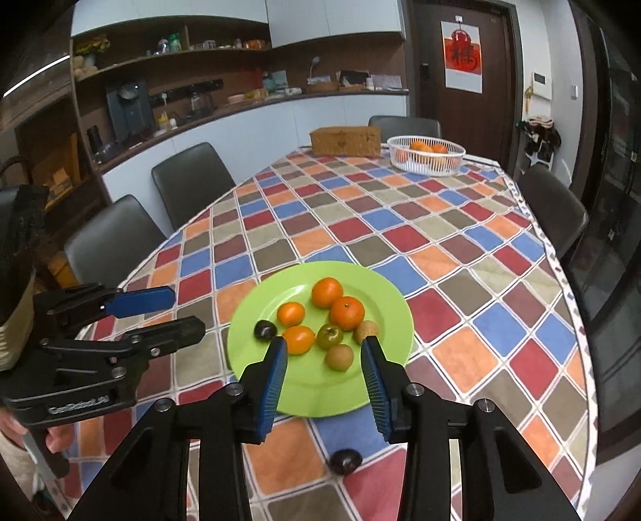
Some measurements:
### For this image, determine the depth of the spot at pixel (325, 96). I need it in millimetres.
1533

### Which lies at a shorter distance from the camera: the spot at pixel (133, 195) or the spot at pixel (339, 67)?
spot at pixel (133, 195)

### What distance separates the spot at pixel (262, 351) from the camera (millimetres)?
276

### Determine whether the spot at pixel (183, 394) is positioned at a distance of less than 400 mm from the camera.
Yes

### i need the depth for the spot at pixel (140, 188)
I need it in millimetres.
794

